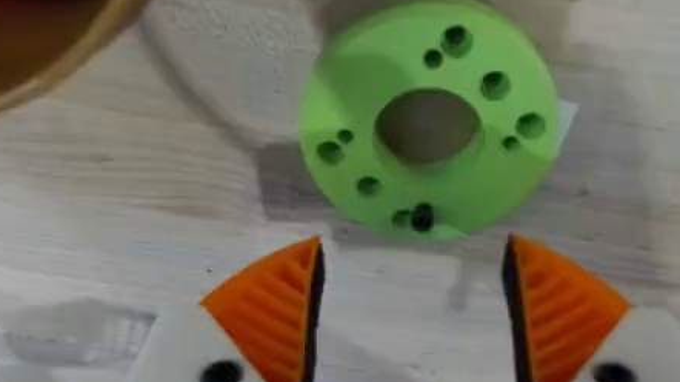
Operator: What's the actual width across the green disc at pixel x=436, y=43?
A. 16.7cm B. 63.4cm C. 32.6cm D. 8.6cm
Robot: D
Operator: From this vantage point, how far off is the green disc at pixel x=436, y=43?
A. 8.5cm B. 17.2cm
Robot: B
